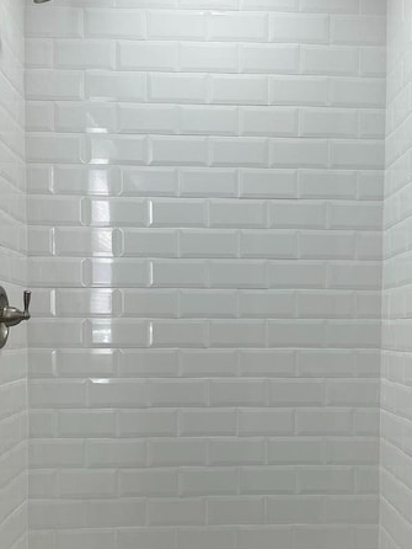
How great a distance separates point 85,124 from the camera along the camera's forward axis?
275 cm

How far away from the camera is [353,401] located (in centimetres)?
271

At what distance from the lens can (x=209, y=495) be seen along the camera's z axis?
2.69m

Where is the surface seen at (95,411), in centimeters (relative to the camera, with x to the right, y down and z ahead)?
(-39, 48, 271)

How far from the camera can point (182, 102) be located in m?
2.76

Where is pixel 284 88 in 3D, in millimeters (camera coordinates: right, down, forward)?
(279, -650, 2767)

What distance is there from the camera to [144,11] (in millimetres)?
2776

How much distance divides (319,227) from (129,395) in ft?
2.94

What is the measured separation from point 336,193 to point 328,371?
630 mm

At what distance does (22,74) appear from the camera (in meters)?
2.73

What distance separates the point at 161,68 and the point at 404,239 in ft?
3.38

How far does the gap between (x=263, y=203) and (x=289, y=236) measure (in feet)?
0.48

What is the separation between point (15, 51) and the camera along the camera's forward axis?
263 centimetres

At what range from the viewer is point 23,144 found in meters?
2.72

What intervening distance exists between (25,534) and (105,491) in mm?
306

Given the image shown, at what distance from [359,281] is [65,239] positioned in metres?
1.05

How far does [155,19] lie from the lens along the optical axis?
2.77 meters

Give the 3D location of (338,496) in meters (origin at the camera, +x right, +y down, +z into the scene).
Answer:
(0.48, 0.80, 2.69)
